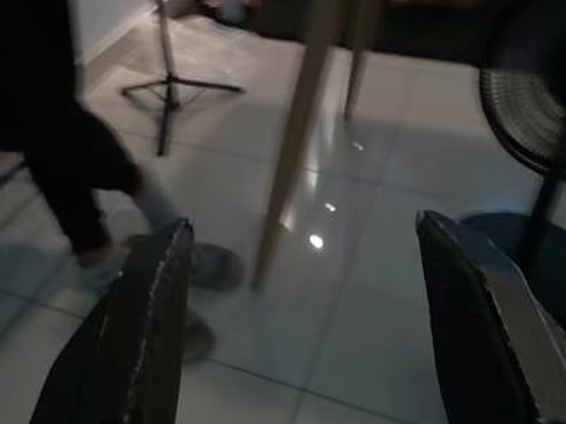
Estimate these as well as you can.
Question: Is point (70, 387) nearer to the camera than point (313, 62), or the other way round?
[A] point (313, 62)
[B] point (70, 387)
Answer: B

Question: What's the camera's distance to point (290, 401)?
[A] 61.6 cm
[B] 94.2 cm
Answer: B

Question: Estimate how far from the lens point (78, 129) is.
[A] 147.4 cm
[B] 87.1 cm
Answer: B

Question: I'd like the distance from the camera to point (284, 245).
[A] 233.0 cm
[B] 117.6 cm
Answer: B

Question: How far off is point (78, 129) from point (284, 245)?
[A] 47.4 cm
[B] 22.7 cm
[C] 98.8 cm
Answer: A

Question: How far away does point (120, 353) sit from the point where this was shot?
[A] 7.3 cm
[B] 15.7 cm
Answer: A

Question: Can you tell how far point (151, 378) is from the camera?
[A] 12.7 cm
[B] 7.4 cm
Answer: B

